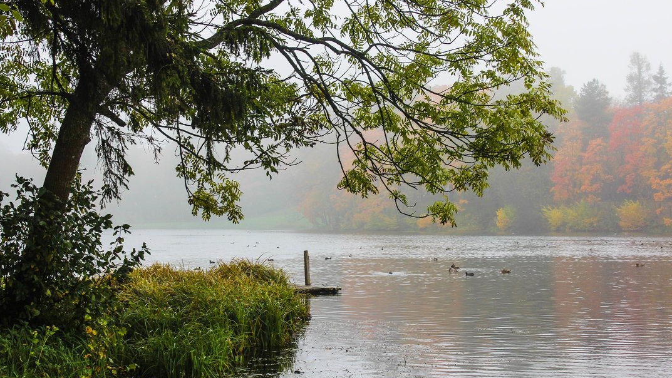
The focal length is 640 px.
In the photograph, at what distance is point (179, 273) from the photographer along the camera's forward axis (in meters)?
14.7

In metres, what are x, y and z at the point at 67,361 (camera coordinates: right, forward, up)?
(-3.22, 7.65, -2.07)

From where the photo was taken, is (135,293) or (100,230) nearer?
(100,230)

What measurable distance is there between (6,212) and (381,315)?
1102 centimetres

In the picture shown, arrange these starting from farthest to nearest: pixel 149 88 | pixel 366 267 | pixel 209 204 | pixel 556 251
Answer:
pixel 556 251 → pixel 366 267 → pixel 209 204 → pixel 149 88

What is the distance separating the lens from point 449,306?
1868 centimetres

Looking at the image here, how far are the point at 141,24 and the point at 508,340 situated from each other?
9.86 metres

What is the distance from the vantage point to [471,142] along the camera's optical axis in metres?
9.55

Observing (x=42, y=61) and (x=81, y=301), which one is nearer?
(x=81, y=301)

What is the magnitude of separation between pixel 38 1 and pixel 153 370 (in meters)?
5.57

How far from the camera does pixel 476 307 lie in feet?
60.5

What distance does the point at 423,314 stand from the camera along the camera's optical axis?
1717cm

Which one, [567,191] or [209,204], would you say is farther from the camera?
[567,191]

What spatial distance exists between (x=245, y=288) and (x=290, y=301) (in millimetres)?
1468

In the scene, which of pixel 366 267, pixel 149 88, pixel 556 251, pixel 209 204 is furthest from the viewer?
pixel 556 251

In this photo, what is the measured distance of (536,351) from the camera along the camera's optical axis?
40.6ft

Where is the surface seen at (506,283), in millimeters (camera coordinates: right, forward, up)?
(6528, 24591, -3637)

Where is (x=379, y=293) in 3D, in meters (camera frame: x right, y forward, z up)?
(1.50, 21.99, -3.58)

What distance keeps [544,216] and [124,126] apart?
223ft

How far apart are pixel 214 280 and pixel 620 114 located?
215 ft

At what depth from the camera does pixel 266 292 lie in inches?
528

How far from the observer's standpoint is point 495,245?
50.8 metres

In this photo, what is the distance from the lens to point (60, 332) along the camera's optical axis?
8190mm
